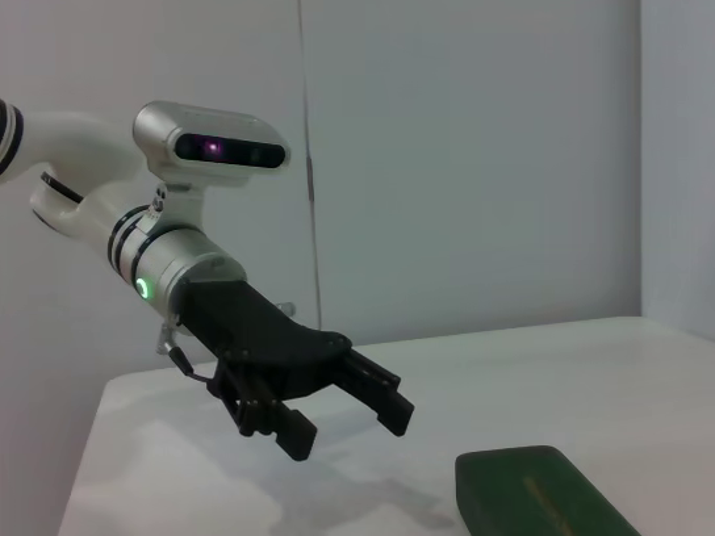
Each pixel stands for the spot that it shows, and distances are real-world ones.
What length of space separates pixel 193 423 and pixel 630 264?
58.0cm

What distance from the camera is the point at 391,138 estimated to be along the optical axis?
862mm

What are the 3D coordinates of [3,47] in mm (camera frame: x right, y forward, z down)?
(-330, 756, -205)

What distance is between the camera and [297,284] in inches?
34.24

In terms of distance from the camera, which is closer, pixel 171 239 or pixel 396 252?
pixel 171 239

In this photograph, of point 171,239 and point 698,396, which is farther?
point 698,396

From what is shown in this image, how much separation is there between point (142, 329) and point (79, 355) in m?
0.067

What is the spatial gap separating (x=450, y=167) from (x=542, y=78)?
0.477 ft

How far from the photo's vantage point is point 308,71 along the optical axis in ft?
2.705

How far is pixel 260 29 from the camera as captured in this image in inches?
31.68

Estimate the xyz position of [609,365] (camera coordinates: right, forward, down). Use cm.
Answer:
(24.6, 77.6, 9.6)

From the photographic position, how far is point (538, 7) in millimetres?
876

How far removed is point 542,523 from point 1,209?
1.963ft

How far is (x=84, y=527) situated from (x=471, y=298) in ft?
1.774

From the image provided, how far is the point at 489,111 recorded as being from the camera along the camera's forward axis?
886 millimetres

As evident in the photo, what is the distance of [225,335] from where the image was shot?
1.509 feet

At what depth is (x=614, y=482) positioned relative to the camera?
53.0 cm

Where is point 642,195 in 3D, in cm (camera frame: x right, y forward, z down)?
(33.7, 94.0, -8.6)

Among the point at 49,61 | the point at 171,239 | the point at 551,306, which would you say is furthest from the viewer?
the point at 551,306

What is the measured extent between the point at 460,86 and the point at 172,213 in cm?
44.5

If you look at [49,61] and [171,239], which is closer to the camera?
[171,239]

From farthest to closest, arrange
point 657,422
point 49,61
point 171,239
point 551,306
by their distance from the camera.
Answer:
point 551,306
point 49,61
point 657,422
point 171,239

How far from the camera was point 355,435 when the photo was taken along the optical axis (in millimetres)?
626
